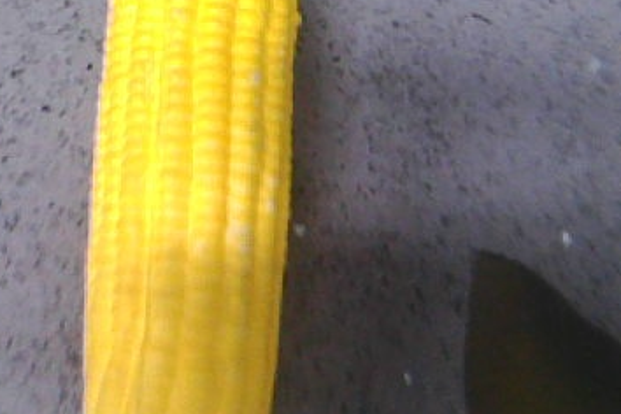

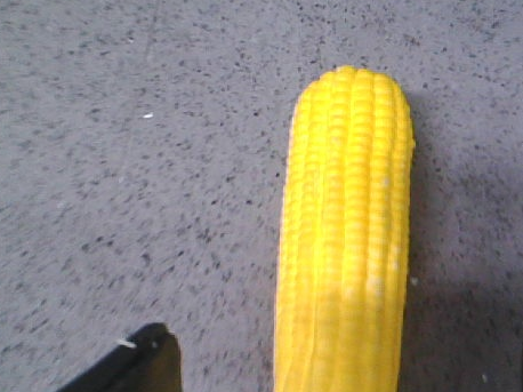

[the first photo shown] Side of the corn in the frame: left.
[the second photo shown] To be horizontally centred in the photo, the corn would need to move left.
